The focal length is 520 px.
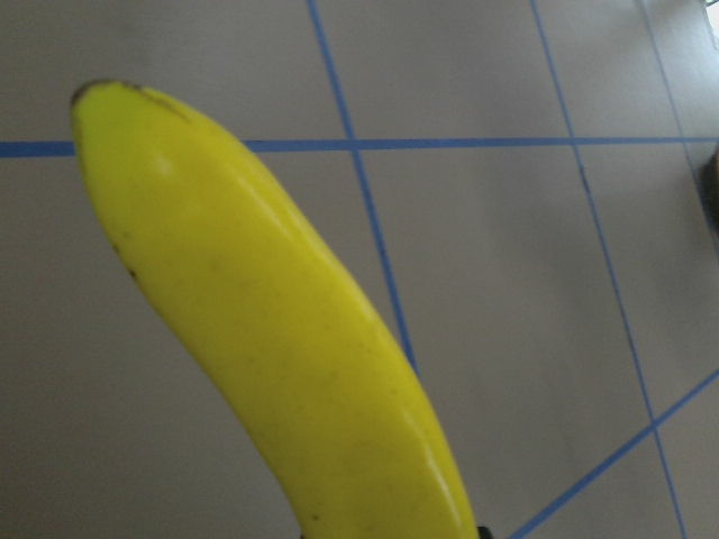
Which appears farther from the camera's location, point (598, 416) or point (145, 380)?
point (598, 416)

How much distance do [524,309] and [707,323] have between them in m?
0.498

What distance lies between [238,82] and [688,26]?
1113 millimetres

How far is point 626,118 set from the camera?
2.737 feet

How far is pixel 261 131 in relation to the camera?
42.3 cm

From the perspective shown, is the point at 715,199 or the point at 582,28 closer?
the point at 582,28

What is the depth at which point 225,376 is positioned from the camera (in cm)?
11.4

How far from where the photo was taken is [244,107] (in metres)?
0.418

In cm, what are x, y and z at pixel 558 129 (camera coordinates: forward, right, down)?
(70.2, 26.8, -19.1)

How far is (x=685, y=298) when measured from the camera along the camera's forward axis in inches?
33.25

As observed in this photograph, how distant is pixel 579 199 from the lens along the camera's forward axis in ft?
2.300

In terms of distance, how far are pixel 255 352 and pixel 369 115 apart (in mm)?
424

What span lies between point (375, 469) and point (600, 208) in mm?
714

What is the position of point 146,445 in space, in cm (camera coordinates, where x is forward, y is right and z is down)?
(33.2, -13.6, 11.1)

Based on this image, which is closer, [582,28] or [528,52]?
[528,52]

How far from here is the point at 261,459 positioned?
375 mm

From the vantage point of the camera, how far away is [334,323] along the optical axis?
0.373 feet

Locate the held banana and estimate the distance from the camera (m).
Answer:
(282,338), 0.109 m
